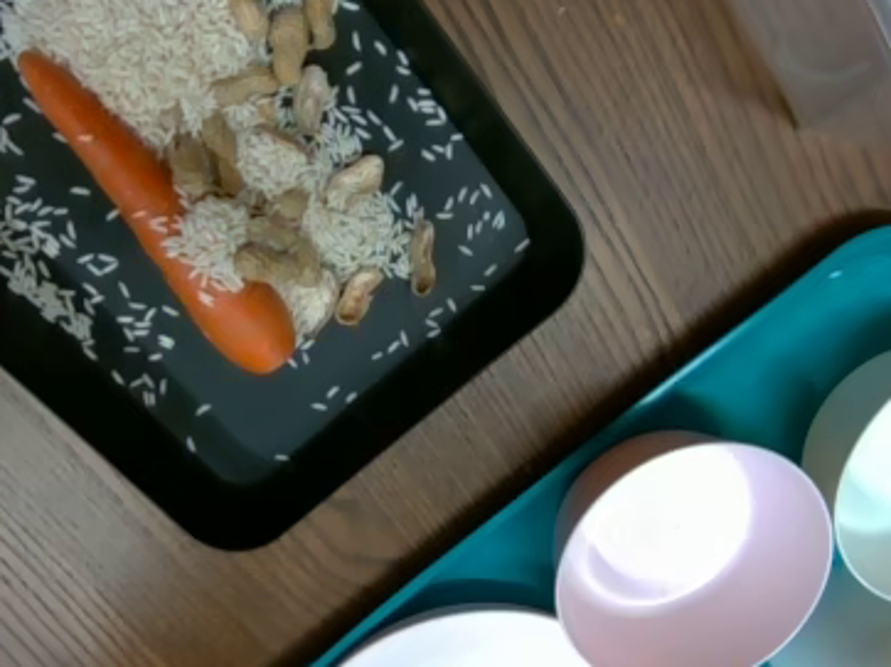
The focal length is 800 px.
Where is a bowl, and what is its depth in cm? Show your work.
Pixel: (690, 518)
Edges: (559, 561), (830, 561)
Size in the image = 830 - 559 = 271 px
Actual size ≈ 11.4 cm
Depth = focal length · actual size / size in the image = 800 · 11.4 / 271 = 33.7 cm
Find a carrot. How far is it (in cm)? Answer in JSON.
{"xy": [242, 318], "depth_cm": 29.1}
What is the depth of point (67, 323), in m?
0.31
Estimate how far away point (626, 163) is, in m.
0.32
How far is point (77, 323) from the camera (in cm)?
31.0
